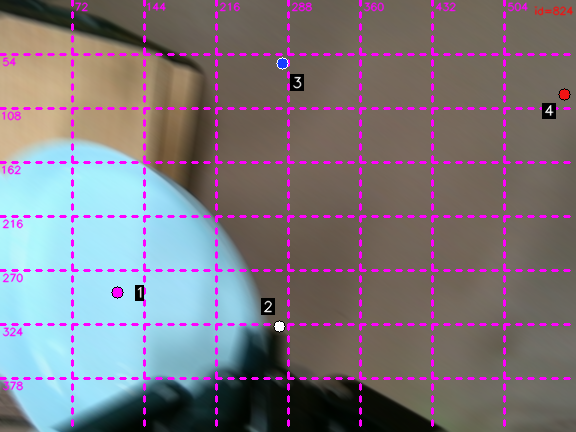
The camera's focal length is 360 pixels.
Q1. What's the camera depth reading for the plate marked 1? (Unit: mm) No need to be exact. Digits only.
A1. 162

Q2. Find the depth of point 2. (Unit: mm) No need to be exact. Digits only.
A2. 524

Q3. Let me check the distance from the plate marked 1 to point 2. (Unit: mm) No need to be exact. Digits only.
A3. 389

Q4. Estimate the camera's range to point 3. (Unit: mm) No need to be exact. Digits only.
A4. 404

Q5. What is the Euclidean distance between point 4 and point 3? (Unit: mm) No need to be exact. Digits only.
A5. 342

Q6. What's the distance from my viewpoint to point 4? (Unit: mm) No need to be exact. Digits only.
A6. 435

